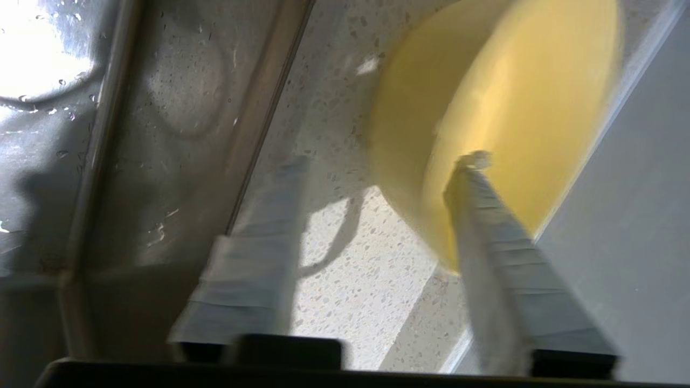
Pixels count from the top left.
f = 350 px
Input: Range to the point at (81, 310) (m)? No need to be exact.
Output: 0.29
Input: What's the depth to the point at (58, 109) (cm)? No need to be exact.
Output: 25
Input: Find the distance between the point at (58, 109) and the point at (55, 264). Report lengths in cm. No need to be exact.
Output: 14
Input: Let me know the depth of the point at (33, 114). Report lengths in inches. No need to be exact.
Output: 10
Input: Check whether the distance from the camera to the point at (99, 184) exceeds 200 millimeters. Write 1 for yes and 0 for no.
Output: 1
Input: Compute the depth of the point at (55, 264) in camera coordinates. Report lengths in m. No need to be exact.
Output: 0.30
